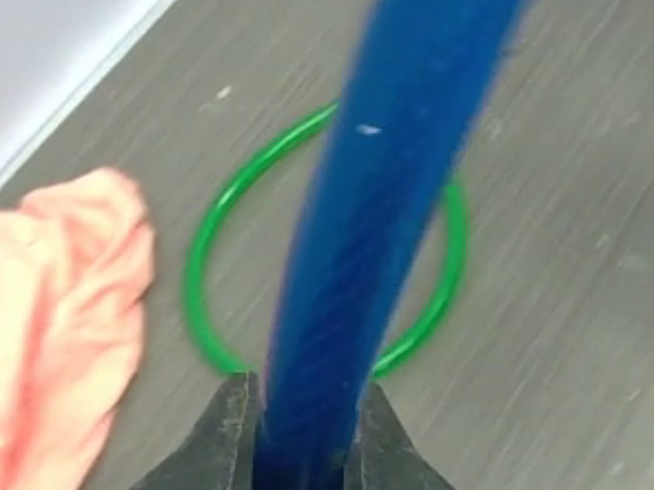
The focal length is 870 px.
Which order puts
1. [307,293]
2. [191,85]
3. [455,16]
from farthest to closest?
1. [191,85]
2. [307,293]
3. [455,16]

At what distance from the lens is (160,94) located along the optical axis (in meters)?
0.692

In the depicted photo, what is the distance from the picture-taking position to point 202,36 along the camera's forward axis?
0.717m

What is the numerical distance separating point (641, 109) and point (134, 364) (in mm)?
378

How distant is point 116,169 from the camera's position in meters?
0.661

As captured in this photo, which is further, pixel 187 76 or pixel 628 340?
pixel 187 76

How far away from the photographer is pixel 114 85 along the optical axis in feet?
2.327

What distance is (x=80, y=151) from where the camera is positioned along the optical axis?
26.72 inches

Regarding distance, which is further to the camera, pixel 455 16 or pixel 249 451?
pixel 249 451

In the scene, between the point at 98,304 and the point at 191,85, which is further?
the point at 191,85

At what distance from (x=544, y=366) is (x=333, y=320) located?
1.445ft

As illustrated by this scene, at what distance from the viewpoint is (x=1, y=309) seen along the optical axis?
1.780ft

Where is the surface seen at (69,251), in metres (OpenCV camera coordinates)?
(-0.173, 0.005, 0.583)

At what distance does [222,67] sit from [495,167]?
0.237 m

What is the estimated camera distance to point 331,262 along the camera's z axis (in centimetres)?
9.1

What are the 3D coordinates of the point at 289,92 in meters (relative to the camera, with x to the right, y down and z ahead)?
(-0.029, -0.115, 0.665)

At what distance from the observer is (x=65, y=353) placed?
0.546 m

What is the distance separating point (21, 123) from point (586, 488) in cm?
50.5

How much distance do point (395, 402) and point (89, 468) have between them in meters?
0.195

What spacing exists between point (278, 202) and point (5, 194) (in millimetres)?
225

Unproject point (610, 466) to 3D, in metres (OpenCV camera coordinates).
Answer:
(0.156, 0.122, 0.474)

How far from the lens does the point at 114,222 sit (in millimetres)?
604

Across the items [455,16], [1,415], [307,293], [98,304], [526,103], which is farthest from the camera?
[526,103]
